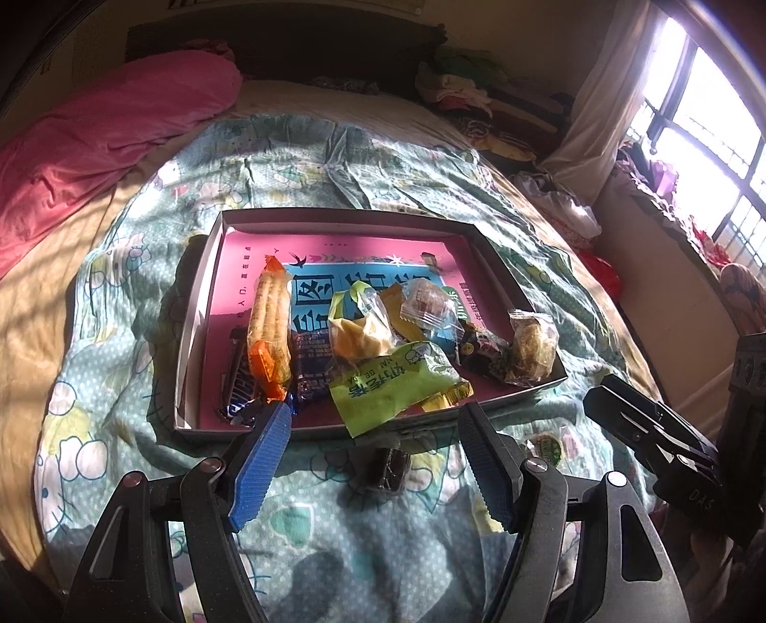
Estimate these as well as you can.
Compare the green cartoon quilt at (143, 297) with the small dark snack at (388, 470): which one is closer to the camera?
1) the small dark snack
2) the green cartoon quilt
1
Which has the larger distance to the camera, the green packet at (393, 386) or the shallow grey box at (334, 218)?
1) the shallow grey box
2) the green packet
1
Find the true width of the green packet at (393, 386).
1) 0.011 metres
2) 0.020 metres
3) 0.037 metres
3
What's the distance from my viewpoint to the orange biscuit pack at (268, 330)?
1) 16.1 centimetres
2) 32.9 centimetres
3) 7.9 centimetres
1
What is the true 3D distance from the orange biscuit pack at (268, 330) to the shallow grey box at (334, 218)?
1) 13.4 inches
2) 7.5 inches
2
